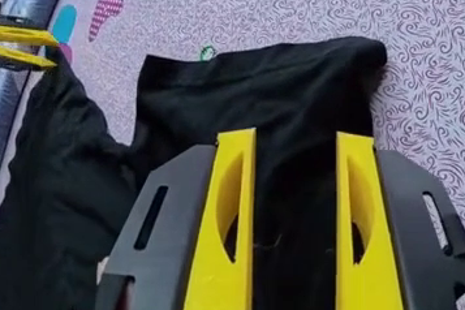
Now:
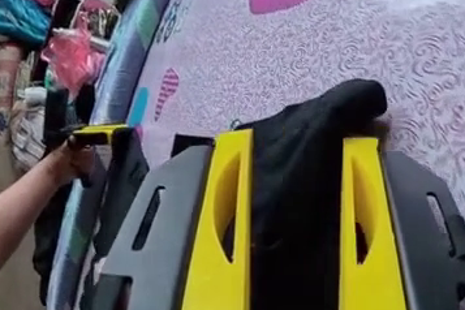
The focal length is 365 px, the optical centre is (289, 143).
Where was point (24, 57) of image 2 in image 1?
out of view
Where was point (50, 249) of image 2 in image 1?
out of view
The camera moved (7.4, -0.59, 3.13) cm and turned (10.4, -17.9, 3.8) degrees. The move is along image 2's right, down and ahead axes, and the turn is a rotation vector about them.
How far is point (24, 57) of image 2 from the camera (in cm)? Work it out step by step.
Same point in image 1: out of view, so can't triangulate
Estimated depth ~ 204.5 cm
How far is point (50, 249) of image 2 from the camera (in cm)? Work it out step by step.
Same point in image 1: out of view, so can't triangulate
Estimated depth ~ 101.2 cm
